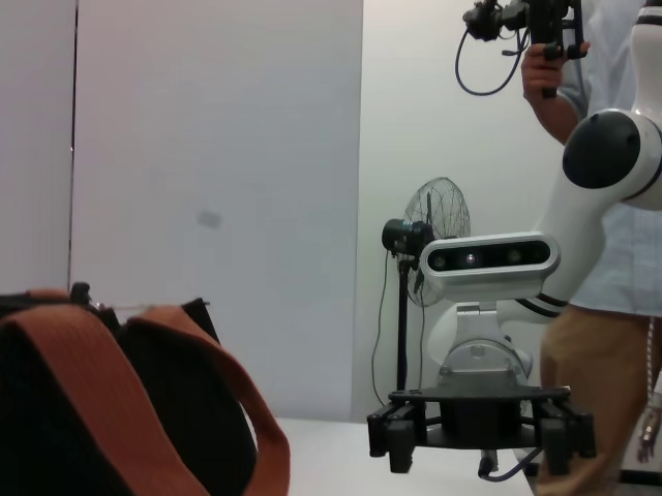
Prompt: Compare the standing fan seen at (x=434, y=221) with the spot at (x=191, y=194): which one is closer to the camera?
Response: spot at (x=191, y=194)

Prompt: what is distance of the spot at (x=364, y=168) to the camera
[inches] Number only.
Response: 110.4

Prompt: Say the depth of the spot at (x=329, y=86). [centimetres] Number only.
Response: 83.1

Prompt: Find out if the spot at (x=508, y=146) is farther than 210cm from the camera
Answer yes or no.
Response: Yes.

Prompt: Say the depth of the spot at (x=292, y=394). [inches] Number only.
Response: 33.5

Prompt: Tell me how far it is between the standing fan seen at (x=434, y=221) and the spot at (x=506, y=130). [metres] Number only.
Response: 0.494

